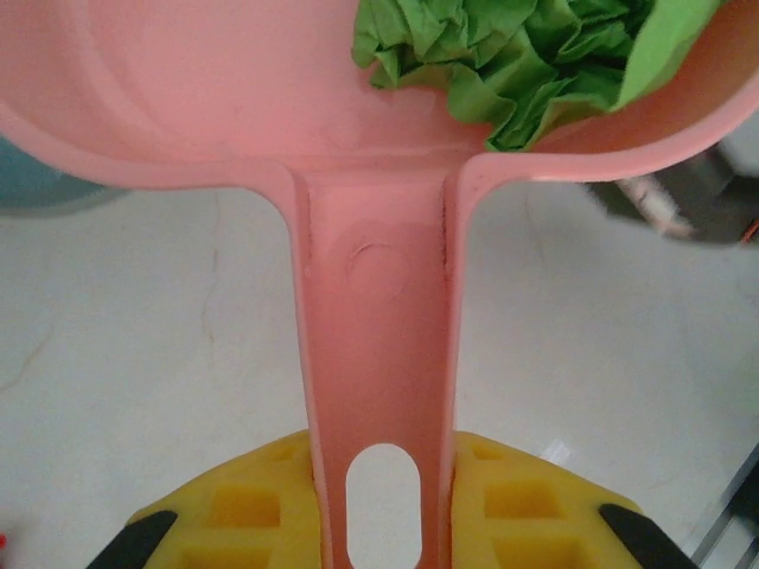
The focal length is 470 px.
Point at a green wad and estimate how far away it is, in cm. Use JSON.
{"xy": [523, 52], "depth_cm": 9.3}
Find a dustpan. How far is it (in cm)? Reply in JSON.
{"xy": [377, 355], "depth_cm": 7.6}
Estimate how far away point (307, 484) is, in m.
0.071
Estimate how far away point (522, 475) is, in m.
0.070
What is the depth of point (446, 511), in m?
0.070
